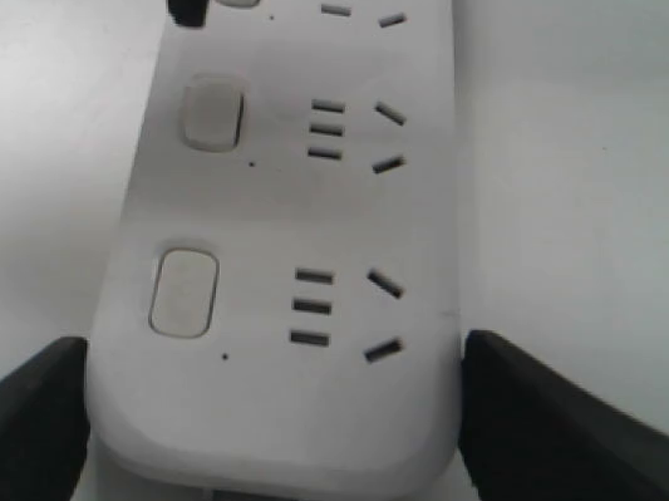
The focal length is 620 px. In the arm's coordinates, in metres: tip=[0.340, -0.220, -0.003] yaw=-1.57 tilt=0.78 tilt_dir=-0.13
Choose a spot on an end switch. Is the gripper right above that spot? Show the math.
End switch: pixel (183, 293)
Where the gripper would land: (277, 404)
Error right in the picture ~ -0.019 m
Error up in the picture ~ 0.019 m
Picture right, in the arm's axes = (cos(yaw), sin(yaw)) = (cos(-1.57), sin(-1.57)) = (0.001, -1.000)
Picture up, in the arm's axes = (-sin(yaw), cos(yaw)) = (1.000, 0.001)
Move = error right * picture right + error up * picture up = -0.019 * (0.001, -1.000) + 0.019 * (1.000, 0.001) = (0.019, 0.019) m
New position = tip + move = (0.340, -0.220) + (0.019, 0.019) = (0.359, -0.201) m
Distance to move = sqrt(0.019**2 + 0.019**2) = 0.027 m
Lined up (within 0.02 m)? 0.027 >= 0.02, so no
